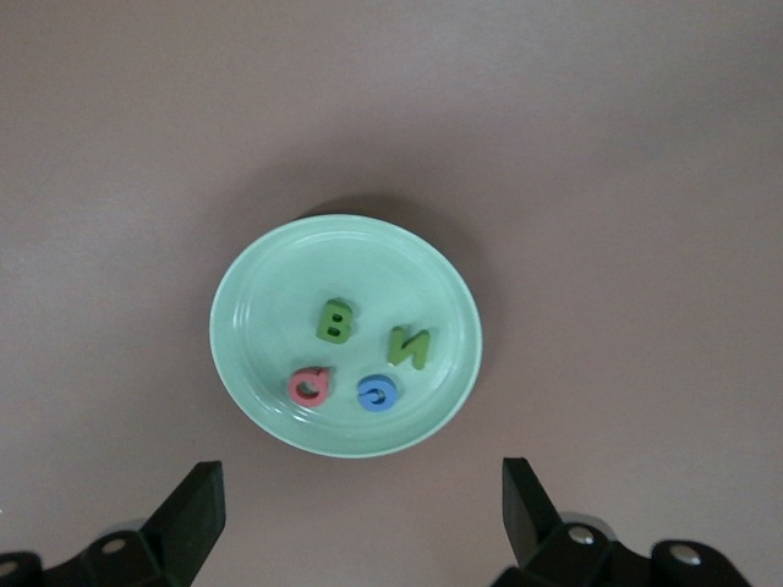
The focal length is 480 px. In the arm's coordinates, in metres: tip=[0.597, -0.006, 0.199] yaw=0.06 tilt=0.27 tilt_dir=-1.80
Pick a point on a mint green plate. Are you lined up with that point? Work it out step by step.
Mint green plate: at (362, 262)
Spot straight below the gripper: (397, 277)
Error right in the image ≈ -0.025 m
Error up in the image ≈ 0.012 m
Image right, in the arm's axes = (cos(yaw), sin(yaw)) = (cos(0.06), sin(0.06)) = (0.998, 0.060)
Image up, in the arm's axes = (-sin(yaw), cos(yaw)) = (-0.060, 0.998)
Move = error right × image right + error up × image up = -0.025 × (0.998, 0.060) + 0.012 × (-0.060, 0.998) = (-0.026, 0.010) m
Goal = tip + move = (0.597, -0.006) + (-0.026, 0.010) = (0.571, 0.004) m
Length of the move = √((-0.026)² + 0.010²) = 0.028 m
Lined up (within 0.02 m)? 0.028 ≥ 0.02, so no
